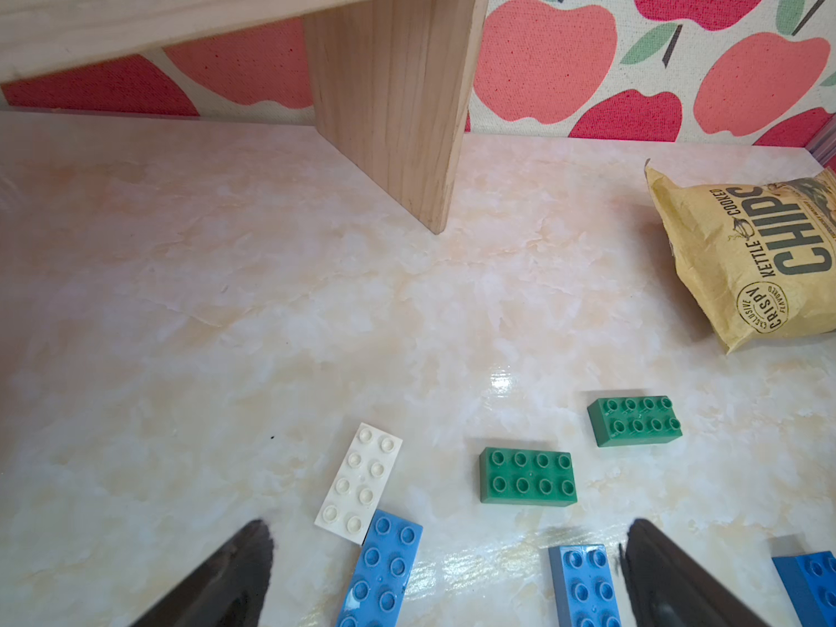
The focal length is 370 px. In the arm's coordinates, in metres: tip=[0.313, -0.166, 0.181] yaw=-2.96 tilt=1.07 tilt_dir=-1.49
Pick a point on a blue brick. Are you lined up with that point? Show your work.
Blue brick: at (377, 584)
Spot straight below the gripper: (410, 568)
Gap right in the image ≈ -0.018 m
Gap up in the image ≈ -0.008 m
Image right, in the arm's axes = (cos(yaw), sin(yaw)) = (cos(-2.96), sin(-2.96)) = (-0.984, -0.181)
Image up, in the arm's axes = (-sin(yaw), cos(yaw)) = (0.181, -0.984)
Move = gap right × image right + gap up × image up = -0.018 × (-0.984, -0.181) + (-0.008) × (0.181, -0.984) = (0.016, 0.011) m
Goal = tip + move = (0.313, -0.166) + (0.016, 0.011) = (0.329, -0.155) m
Length of the move = √(0.016² + 0.011²) = 0.019 m
Lined up (within 0.02 m)? 0.019 < 0.02, so yes
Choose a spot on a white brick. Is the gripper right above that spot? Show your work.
White brick: at (360, 484)
Spot straight below the gripper: (410, 568)
Gap right in the image ≈ -0.034 m
Gap up in the image ≈ 0.043 m
Image right, in the arm's axes = (cos(yaw), sin(yaw)) = (cos(-2.96), sin(-2.96)) = (-0.984, -0.181)
Image up, in the arm's axes = (-sin(yaw), cos(yaw)) = (0.181, -0.984)
Move = gap right × image right + gap up × image up = -0.034 × (-0.984, -0.181) + 0.043 × (0.181, -0.984) = (0.041, -0.036) m
Goal = tip + move = (0.313, -0.166) + (0.041, -0.036) = (0.354, -0.202) m
Length of the move = √(0.041² + (-0.036)²) = 0.055 m
Lined up (within 0.02 m)? 0.055 ≥ 0.02, so no
